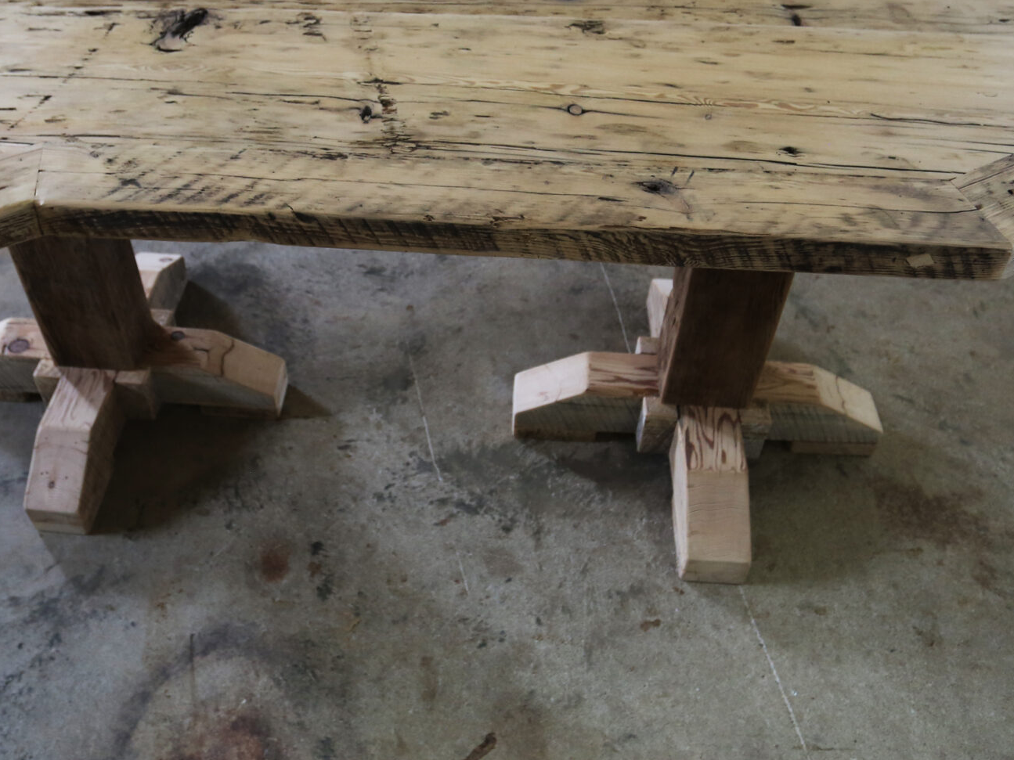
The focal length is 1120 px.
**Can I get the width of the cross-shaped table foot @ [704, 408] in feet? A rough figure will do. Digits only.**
2

